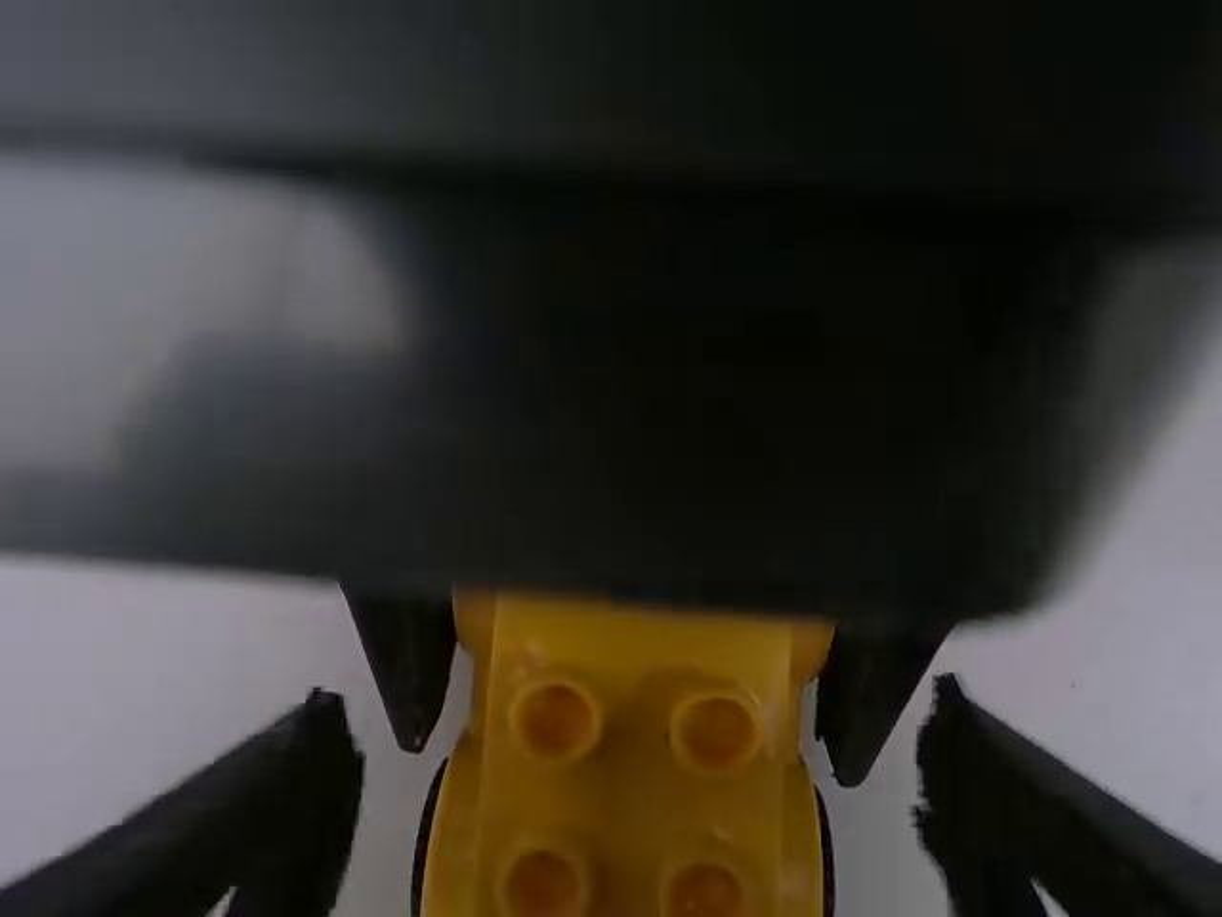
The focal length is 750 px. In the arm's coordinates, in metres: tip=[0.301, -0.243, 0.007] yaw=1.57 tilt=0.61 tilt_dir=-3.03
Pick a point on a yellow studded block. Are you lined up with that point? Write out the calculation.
Yellow studded block: at (625, 778)
Going straight down, the gripper lands at: (631, 736)
Offset right in the picture ≈ 0.000 m
Offset up in the picture ≈ -0.003 m
Picture right, in the arm's axes = (cos(yaw), sin(yaw)) = (cos(1.57), sin(1.57)) = (0.001, 1.000)
Picture up, in the arm's axes = (-sin(yaw), cos(yaw)) = (-1.000, 0.001)
Move = offset right × picture right + offset up × picture up = 0.000 × (0.001, 1.000) + (-0.003) × (-1.000, 0.001) = (0.003, 0.000) m
New position = tip + move = (0.301, -0.243) + (0.003, 0.000) = (0.304, -0.243) m
Length of the move = √(0.003² + 0.000²) = 0.003 m
Lined up (within 0.02 m)? 0.003 < 0.02, so yes
